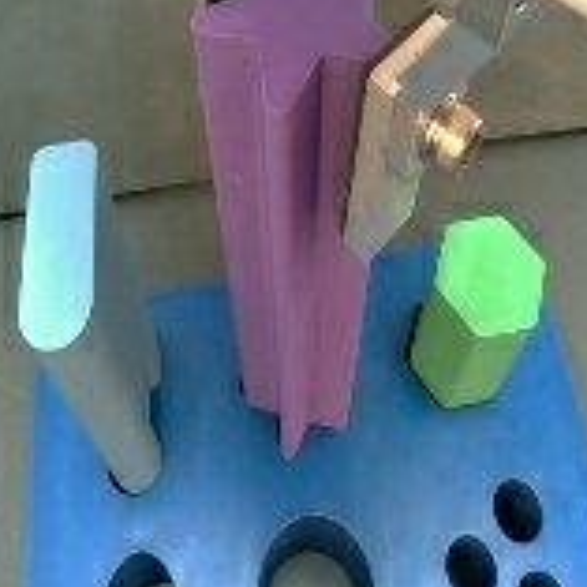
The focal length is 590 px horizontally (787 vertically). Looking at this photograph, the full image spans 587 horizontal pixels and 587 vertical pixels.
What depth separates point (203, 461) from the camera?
0.241m

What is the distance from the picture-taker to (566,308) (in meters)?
0.326

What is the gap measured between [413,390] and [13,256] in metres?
0.236

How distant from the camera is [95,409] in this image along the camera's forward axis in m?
0.180

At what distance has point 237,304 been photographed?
18.7 centimetres

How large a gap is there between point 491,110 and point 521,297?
0.172 metres

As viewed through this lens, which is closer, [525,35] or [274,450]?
[274,450]

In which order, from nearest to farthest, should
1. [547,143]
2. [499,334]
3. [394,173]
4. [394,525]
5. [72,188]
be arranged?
[394,173]
[72,188]
[499,334]
[394,525]
[547,143]

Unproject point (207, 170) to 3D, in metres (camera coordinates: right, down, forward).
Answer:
(-0.052, -0.056, 0.350)

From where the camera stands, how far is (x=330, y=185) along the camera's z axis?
0.145m

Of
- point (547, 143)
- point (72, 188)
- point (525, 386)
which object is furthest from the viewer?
point (547, 143)

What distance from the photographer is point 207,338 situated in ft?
0.861

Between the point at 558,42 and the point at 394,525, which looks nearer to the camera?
the point at 394,525

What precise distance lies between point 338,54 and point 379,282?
0.515 feet

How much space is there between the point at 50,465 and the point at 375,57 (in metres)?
0.192

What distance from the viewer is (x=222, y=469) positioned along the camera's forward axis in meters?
0.240

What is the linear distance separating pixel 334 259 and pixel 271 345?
0.042 metres

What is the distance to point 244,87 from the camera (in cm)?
13.0

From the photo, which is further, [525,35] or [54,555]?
[525,35]

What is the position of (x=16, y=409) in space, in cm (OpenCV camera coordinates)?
(-14.5, 4.6, 30.0)

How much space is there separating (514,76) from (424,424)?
0.190 meters

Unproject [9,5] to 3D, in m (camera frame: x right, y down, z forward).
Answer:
(-0.157, -0.120, 0.311)

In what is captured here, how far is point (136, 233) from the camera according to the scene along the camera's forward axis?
34.2 centimetres
